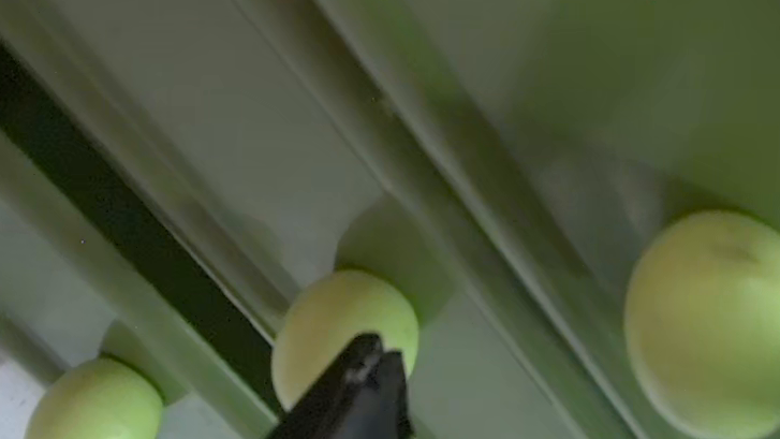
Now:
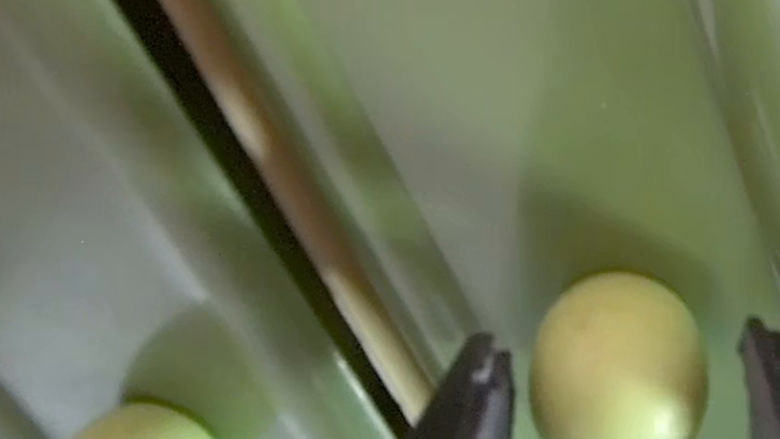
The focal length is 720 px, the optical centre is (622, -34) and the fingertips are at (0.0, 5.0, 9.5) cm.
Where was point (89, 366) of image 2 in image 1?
[79, 332]
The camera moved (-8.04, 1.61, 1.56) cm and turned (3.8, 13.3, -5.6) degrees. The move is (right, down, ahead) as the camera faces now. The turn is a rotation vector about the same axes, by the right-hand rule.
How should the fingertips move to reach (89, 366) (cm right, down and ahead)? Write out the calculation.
In image 1: (79, 332)
Lens distortion: small
Corrected for the turn = (79, 332) rotated by (-3.8, -13.3, 5.6) degrees = (-332, 420)
Disparity in x = -332 - 89 = -421 px
Pixels from centre = -332 - 622 = -954 px
Depth = (focal length · move right - pixels from centre · move ahead) / disparity = (720 · (-8.04) - (-954) · 1.56) / (-421) = (-5788.8 - (-1488.24)) / (-421) = -4300.56 / (-421) = 10.2 cm
Right of the camera ≈ -7.6 cm
Down from the camera ≈ 5.3 cm
From the fingertips = (right, down, depth) - fingertips = (-7.6, 5.3, 10.2) - (0.0, 5.0, 9.5) = (-7.6, 0.3, 0.7) cm
If I closed now, would that point be between the fingertips? no
